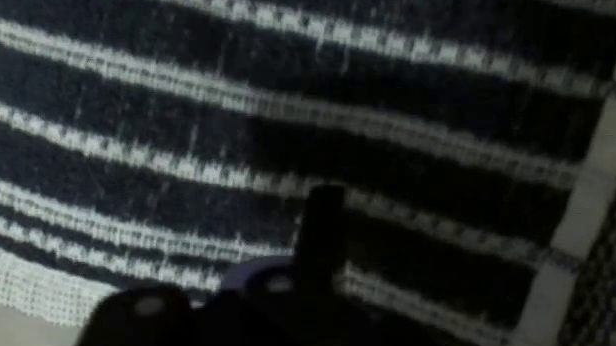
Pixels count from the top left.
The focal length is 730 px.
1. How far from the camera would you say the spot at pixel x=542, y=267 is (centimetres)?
It's about 15.2 centimetres away.
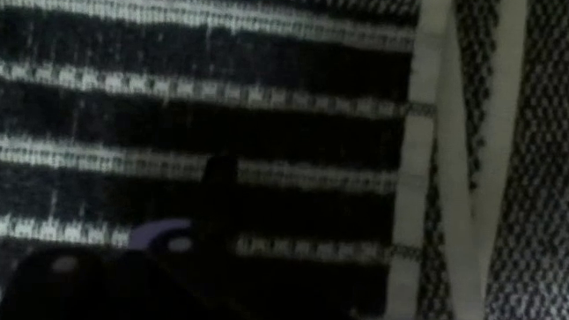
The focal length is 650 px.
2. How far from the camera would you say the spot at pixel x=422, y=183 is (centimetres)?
It's about 18.4 centimetres away.
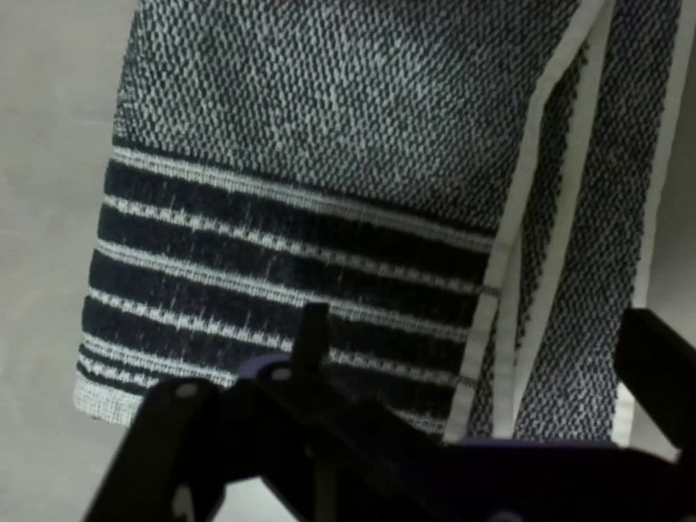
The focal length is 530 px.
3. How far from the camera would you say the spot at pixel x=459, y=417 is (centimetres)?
It's about 22.3 centimetres away.
